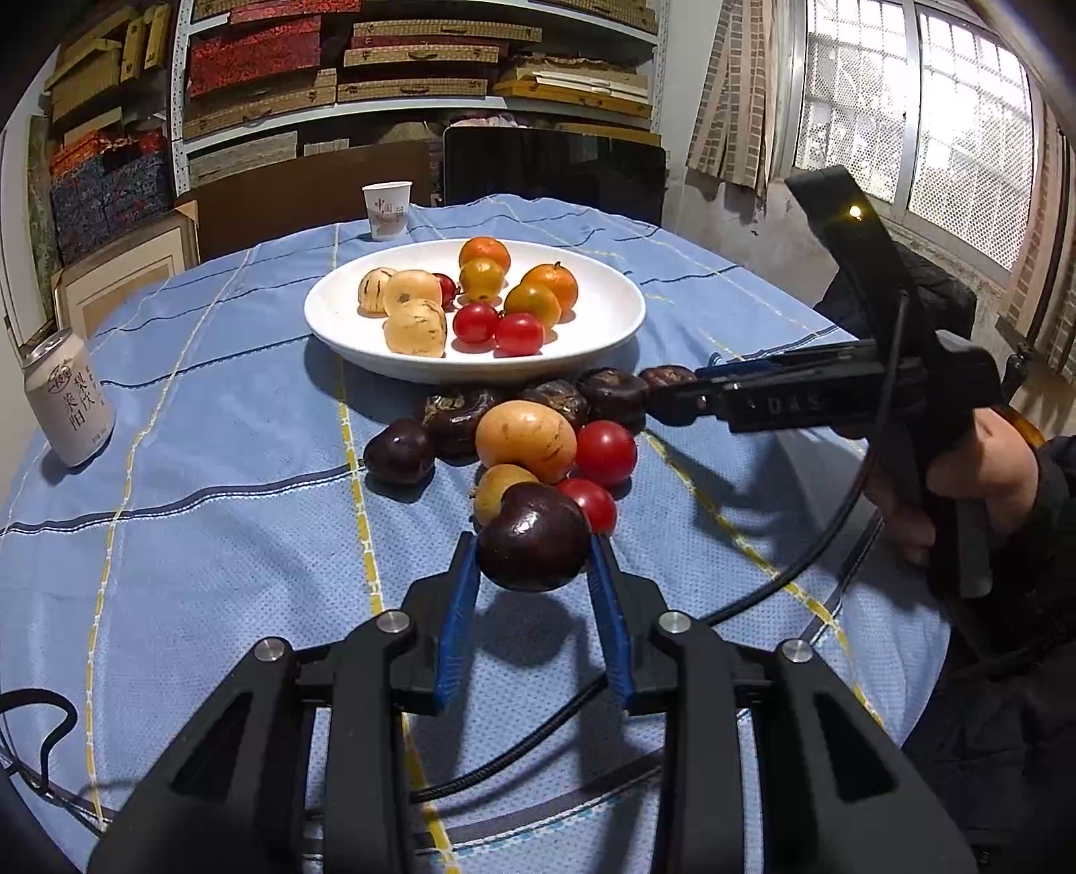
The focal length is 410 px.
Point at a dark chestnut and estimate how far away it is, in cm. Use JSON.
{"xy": [536, 544], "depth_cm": 11.0}
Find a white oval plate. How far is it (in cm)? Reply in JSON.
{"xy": [610, 308], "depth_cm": 31.8}
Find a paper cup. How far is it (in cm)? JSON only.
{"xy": [387, 198], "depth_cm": 47.8}
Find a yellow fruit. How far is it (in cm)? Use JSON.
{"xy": [479, 277], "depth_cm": 30.9}
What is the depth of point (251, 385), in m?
0.239
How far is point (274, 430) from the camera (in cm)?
20.7
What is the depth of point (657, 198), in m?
1.596
